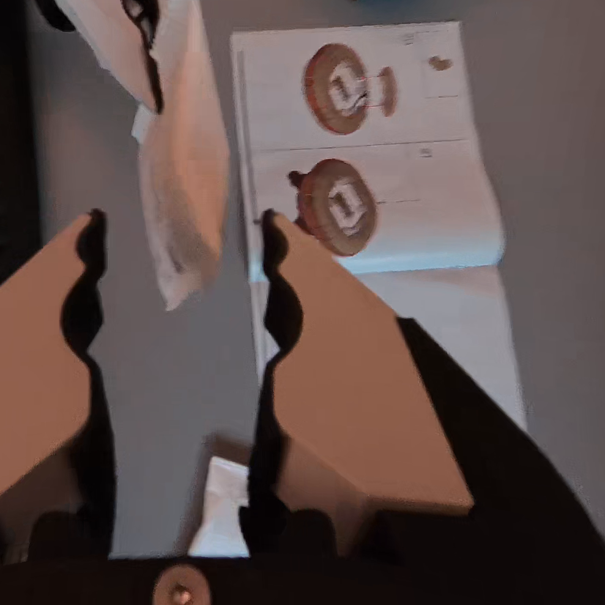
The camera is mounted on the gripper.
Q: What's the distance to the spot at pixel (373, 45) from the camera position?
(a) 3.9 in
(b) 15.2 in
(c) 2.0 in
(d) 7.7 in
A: (b) 15.2 in
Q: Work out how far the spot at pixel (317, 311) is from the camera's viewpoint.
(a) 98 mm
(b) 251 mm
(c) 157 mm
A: (a) 98 mm
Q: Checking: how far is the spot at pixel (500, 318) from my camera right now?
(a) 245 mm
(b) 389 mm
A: (b) 389 mm
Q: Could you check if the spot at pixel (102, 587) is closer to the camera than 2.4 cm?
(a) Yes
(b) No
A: (b) No
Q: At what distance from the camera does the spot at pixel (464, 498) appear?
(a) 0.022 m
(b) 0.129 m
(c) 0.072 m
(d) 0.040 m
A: (c) 0.072 m
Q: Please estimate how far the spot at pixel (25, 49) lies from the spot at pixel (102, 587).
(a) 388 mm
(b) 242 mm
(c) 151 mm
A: (a) 388 mm
